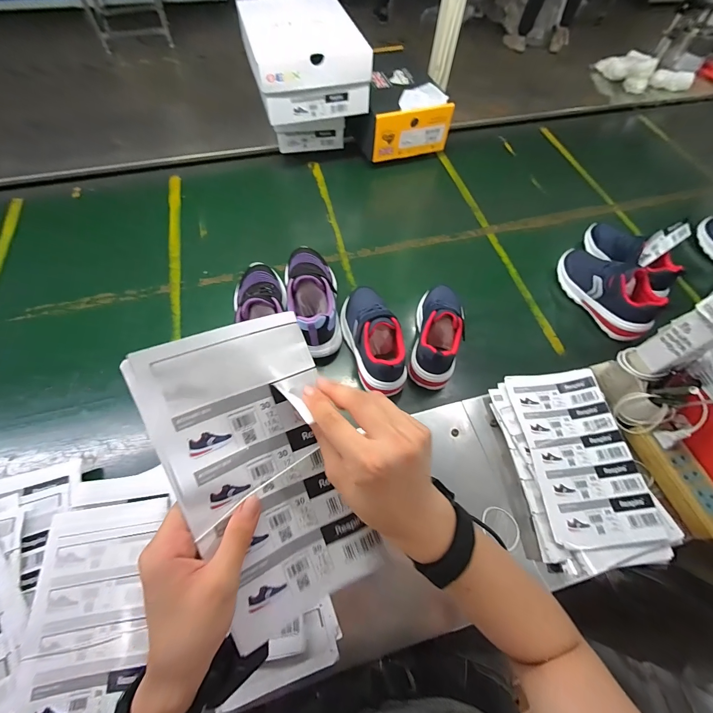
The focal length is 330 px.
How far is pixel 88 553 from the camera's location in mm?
404

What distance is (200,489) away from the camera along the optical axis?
0.24 meters

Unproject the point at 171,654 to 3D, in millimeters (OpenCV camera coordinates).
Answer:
(-118, 190, 212)

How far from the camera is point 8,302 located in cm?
65.1

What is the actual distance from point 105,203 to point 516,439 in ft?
3.45

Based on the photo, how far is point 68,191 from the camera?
0.78 metres

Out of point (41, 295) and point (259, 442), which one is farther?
point (41, 295)

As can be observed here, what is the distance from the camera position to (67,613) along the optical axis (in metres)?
0.37

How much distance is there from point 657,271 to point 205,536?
82.0 cm

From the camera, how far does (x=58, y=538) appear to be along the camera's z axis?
1.322 ft

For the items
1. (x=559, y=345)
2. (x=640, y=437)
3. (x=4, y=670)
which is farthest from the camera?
(x=559, y=345)

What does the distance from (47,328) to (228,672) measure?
0.63 meters

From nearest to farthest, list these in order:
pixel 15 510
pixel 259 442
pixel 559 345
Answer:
pixel 259 442
pixel 15 510
pixel 559 345

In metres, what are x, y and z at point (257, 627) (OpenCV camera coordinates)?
(-0.076, 0.210, 0.257)

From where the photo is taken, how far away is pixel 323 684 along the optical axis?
377mm

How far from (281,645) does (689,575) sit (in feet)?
3.75

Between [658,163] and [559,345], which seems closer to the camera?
[559,345]

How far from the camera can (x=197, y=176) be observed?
31.52 inches

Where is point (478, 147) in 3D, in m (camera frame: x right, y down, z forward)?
(0.344, -0.587, 0.933)

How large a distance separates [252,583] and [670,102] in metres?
1.65

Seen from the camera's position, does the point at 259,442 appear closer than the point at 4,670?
Yes

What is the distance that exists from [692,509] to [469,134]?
99.0 centimetres

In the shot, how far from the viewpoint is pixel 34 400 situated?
53.7cm
